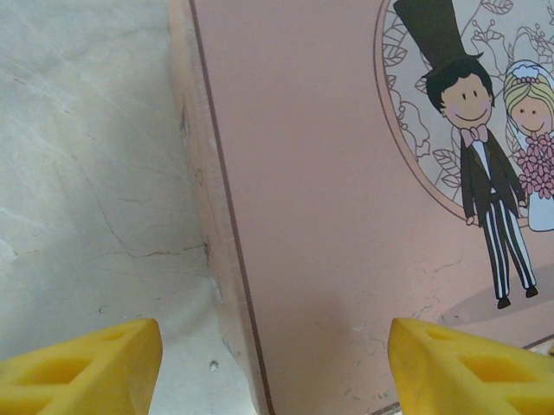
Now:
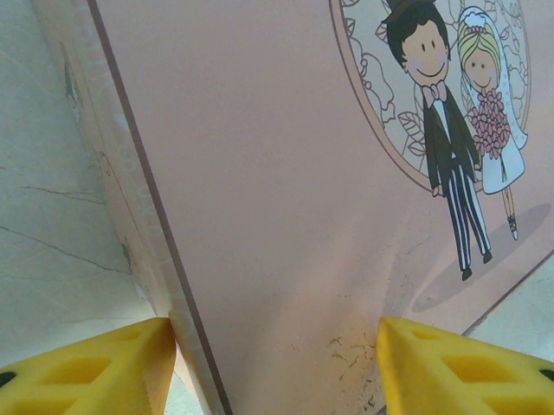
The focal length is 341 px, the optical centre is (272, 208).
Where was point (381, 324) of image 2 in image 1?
moved
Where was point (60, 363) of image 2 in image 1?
on the gripper
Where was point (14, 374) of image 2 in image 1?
on the gripper
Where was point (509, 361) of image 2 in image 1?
on the gripper
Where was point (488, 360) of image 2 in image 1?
on the gripper
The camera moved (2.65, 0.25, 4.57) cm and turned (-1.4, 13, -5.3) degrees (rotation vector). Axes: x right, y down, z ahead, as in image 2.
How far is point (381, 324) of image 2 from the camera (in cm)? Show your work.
Same point in image 1: it moved, so can't triangulate
Depth ≈ 9.0 cm
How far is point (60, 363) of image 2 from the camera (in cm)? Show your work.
Same point in image 1: it moves with the camera, so can't triangulate
Depth ≈ 6.8 cm
